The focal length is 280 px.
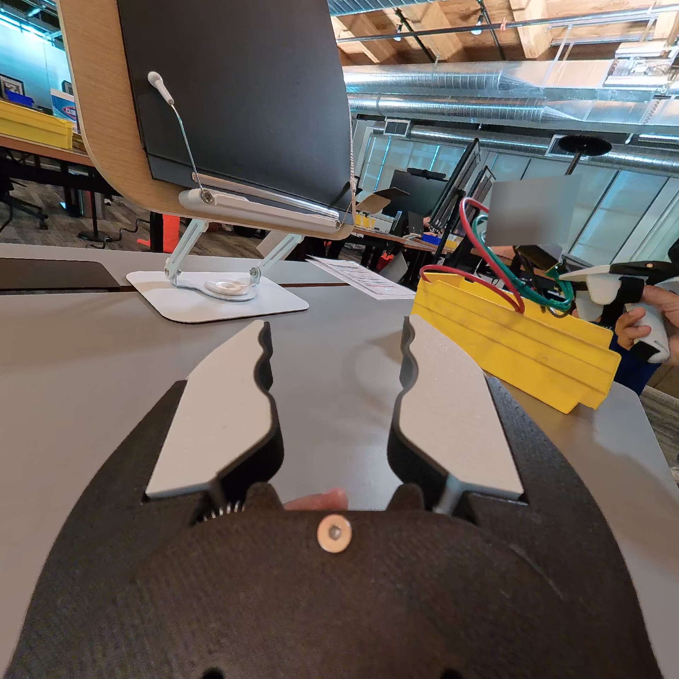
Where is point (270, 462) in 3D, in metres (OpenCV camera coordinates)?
(-0.018, 0.032, 0.073)

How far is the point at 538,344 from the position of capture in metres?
0.401

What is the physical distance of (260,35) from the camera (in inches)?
12.41

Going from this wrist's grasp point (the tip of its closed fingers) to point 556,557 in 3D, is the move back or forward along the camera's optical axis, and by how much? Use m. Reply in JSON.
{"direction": "back", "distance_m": 0.094}

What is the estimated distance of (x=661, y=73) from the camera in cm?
302.2

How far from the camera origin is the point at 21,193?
319.5 centimetres

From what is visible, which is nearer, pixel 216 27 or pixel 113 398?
pixel 113 398

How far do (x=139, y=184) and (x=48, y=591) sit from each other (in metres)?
0.282

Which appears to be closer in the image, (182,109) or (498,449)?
(498,449)

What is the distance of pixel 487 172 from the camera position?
53.98 inches

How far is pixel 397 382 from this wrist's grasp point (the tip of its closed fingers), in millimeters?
220

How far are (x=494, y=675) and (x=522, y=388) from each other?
46.2 cm

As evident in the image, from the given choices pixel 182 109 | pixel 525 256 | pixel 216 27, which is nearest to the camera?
pixel 182 109

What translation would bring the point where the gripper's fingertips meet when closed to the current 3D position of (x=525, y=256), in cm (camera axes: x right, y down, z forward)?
(29.2, -12.0, 30.2)

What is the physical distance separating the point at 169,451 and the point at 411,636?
0.060m

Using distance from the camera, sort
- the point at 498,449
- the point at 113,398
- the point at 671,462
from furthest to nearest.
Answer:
the point at 671,462, the point at 113,398, the point at 498,449

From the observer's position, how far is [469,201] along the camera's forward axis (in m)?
0.511

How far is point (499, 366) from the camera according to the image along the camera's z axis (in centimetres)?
44.2

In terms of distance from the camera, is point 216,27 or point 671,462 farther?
point 671,462

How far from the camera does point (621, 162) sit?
4838 mm

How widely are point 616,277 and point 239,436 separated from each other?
0.519 meters

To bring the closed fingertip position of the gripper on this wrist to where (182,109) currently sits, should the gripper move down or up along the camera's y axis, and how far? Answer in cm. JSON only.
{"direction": "up", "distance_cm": 19.4}

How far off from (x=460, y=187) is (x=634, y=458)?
122.8 cm

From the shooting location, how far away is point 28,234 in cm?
225.3

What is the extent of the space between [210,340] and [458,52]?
6.264m

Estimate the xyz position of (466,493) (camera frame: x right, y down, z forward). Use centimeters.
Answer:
(2.7, 3.3, 6.1)

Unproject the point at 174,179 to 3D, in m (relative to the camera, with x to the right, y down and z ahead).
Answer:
(-0.143, -0.139, 0.247)
